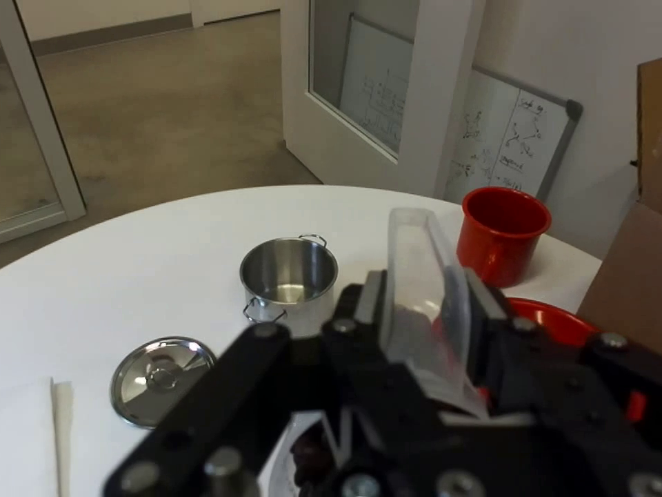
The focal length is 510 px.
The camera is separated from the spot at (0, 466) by 39.1 centimetres.
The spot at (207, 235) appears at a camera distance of 61.4 centimetres.
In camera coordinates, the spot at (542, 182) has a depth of 120.1 centimetres.
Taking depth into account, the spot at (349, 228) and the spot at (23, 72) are 109.8 centimetres apart.
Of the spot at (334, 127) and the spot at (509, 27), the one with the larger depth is the spot at (334, 127).
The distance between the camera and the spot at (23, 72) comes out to 126.0 centimetres.
